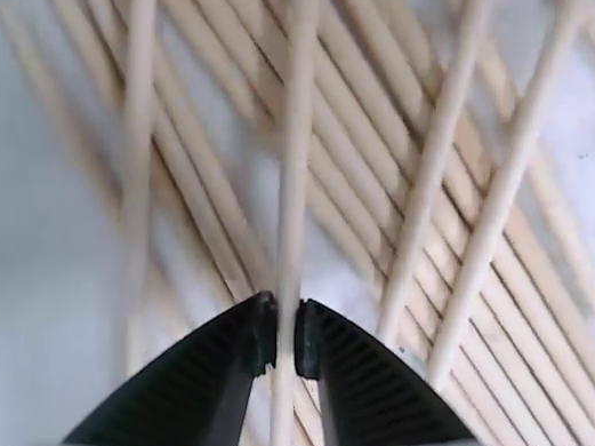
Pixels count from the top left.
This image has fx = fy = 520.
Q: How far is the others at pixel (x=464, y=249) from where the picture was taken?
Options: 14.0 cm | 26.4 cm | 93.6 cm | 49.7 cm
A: 14.0 cm
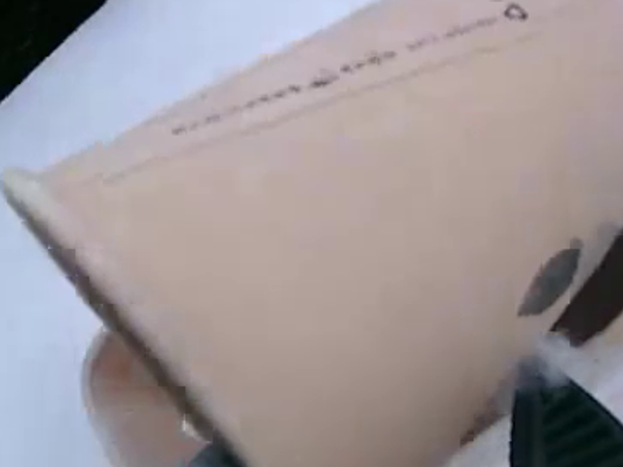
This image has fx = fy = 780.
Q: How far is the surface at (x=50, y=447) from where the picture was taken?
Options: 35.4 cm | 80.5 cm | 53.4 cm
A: 35.4 cm
